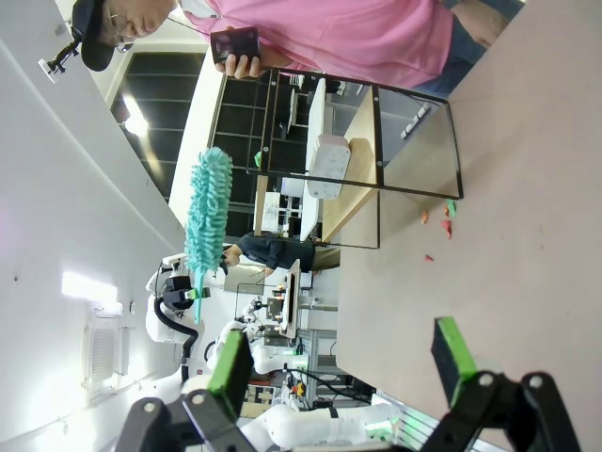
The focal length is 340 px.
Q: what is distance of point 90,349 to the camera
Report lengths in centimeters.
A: 245.5 cm
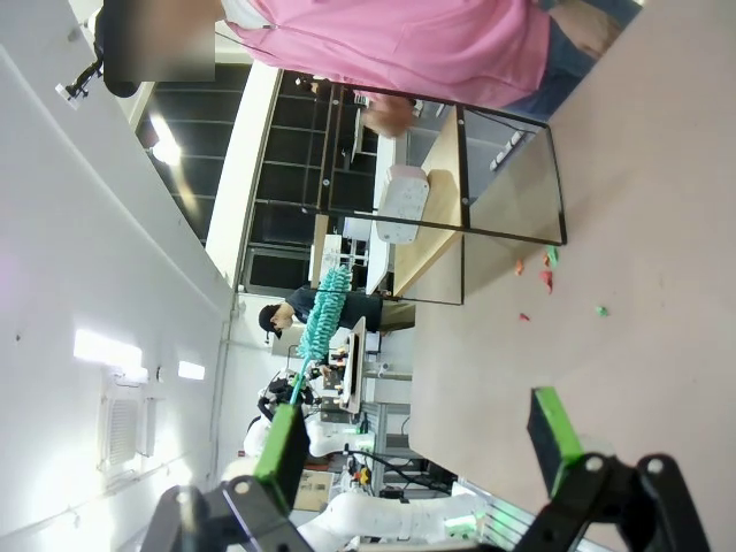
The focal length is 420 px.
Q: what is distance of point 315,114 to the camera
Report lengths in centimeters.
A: 532.8 cm
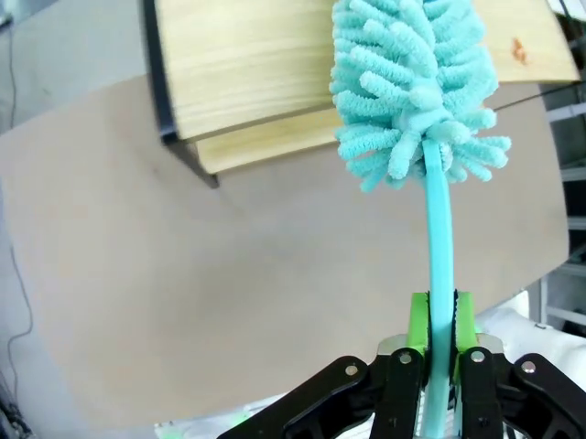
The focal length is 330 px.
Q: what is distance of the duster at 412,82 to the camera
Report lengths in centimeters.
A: 13.1 cm
